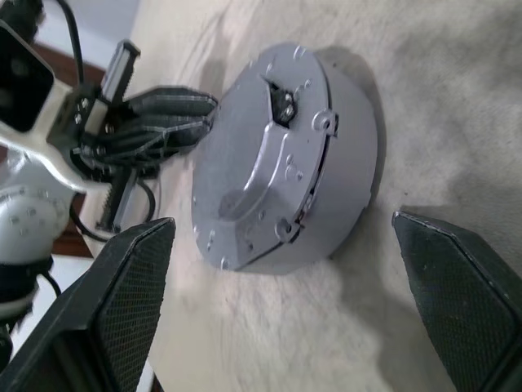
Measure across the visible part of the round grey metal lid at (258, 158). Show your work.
Actual span: about 8.4 cm
Opposite edges: (221, 267), (298, 46)
Span in the image = sqrt((298 - 221)^2 + (267 - 46)^2) = 234 px
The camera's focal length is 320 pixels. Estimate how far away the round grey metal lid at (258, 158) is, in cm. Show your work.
Depth = focal length * actual span / span in the image = 320 * 8.4 / 234 = 11.5 cm
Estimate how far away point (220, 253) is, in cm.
12.1
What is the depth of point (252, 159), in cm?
11.0
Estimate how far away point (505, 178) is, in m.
0.085
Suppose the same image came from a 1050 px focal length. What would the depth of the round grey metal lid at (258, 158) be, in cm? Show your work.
Depth = focal length * actual span / span in the image = 1050 * 8.4 / 234 = 37.7 cm
